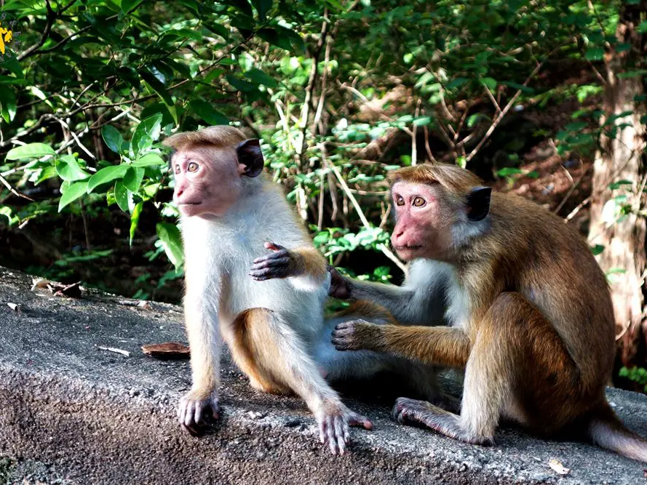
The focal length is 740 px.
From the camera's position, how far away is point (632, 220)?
294 inches

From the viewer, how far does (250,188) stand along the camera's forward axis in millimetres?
3992

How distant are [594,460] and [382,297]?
1511 millimetres

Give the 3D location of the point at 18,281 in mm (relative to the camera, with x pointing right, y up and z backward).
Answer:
(-2376, -300, -5782)

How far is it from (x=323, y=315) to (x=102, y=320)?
184 centimetres

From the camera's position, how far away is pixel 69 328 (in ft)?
16.0

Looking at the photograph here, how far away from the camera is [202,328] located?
3.74 metres

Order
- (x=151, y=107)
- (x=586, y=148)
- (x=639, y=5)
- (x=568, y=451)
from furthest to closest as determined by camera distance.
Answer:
(x=586, y=148)
(x=639, y=5)
(x=151, y=107)
(x=568, y=451)

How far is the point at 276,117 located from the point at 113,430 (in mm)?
5690

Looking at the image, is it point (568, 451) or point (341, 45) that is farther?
point (341, 45)

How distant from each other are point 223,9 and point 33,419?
2.66 m

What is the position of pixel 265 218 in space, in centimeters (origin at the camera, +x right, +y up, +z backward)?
(-32, 13, -403)

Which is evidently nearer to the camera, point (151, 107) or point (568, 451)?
point (568, 451)

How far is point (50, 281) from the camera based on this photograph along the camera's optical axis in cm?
590

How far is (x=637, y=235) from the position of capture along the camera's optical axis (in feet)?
24.6

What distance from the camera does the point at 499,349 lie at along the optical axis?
3.56 m

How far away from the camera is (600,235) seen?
7.60 m

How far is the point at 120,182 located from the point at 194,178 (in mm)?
399

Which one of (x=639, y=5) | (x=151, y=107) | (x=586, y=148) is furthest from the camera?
(x=586, y=148)

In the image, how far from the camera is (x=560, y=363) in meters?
3.67

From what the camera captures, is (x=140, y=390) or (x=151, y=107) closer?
(x=140, y=390)

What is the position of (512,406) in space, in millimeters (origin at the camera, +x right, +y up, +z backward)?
(960, -831, -3765)

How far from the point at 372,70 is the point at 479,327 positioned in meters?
5.28
